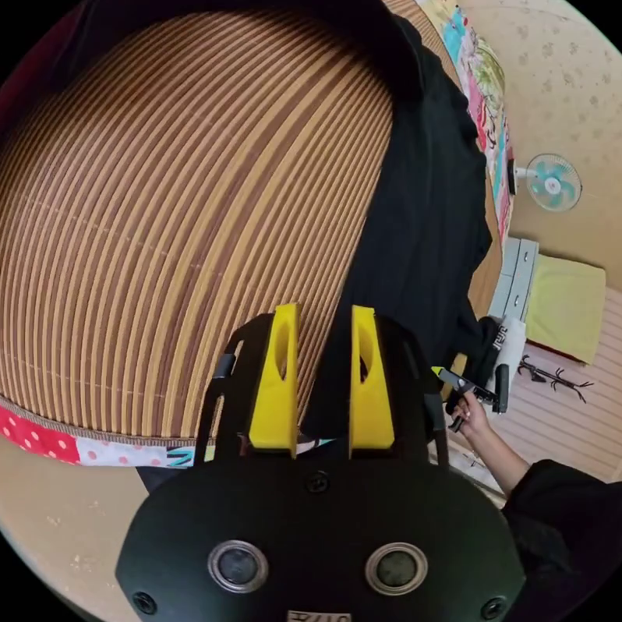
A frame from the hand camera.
The scene depth at pixel (322, 311) is 23 cm.
By my estimate, pixel (405, 471) is 5 cm from the camera.
The distance from pixel (322, 311) to pixel (323, 165) is 15 cm.
From pixel (397, 176) to pixel (321, 333) it is 22 cm.
As the crow flies, pixel (198, 156) to pixel (381, 195) is 20 cm.
From the viewpoint of this photo, pixel (321, 333) is 24 cm away.
Measured from the camera, the farther of pixel (397, 176) and pixel (323, 165) is pixel (397, 176).
The distance between the lens and pixel (198, 156) is 12 cm.
